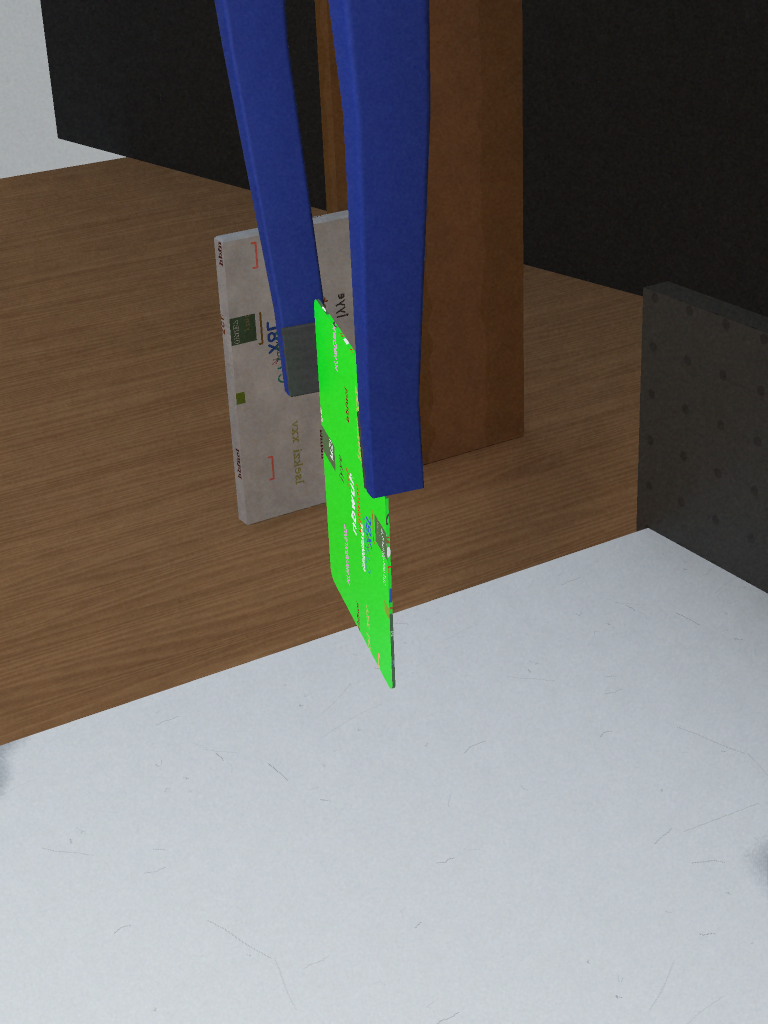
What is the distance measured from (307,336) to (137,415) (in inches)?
108.49

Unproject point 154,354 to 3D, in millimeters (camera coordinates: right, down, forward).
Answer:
(-489, -335, 3445)

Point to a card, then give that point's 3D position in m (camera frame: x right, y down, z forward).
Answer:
(351,501), at (-0.008, -0.003, 0.407)

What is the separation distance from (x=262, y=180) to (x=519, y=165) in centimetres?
239.6

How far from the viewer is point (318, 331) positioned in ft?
1.326

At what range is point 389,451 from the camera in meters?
0.357

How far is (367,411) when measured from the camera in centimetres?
35.1

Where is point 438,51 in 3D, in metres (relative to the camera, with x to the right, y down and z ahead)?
(0.087, -0.734, 2.577)

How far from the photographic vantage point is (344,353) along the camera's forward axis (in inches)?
15.08

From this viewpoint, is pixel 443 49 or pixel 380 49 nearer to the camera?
pixel 380 49

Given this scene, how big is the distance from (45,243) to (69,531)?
1.784 meters

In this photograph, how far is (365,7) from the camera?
29.8 cm

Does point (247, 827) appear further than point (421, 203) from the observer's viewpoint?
Yes

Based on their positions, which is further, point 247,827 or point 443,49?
point 443,49

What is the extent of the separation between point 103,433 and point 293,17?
5.623ft

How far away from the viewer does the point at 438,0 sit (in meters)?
2.545

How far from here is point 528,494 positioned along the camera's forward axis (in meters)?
2.736

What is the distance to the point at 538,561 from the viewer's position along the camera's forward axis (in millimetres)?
2514
